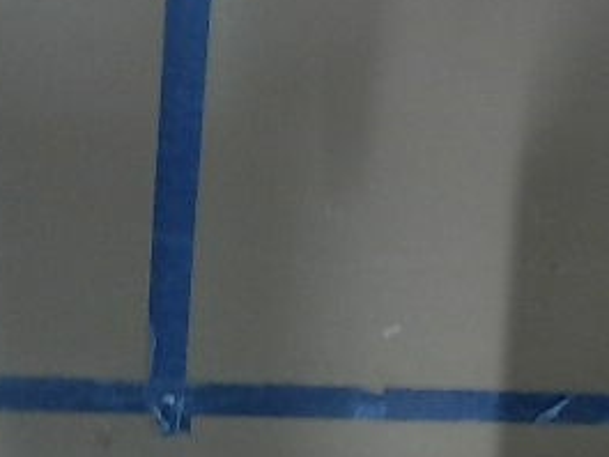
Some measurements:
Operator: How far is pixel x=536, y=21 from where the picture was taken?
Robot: roughly 10.0 in
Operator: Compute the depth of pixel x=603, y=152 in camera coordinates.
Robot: roughly 10.5 in
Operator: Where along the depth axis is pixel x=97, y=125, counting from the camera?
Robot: roughly 9.9 in
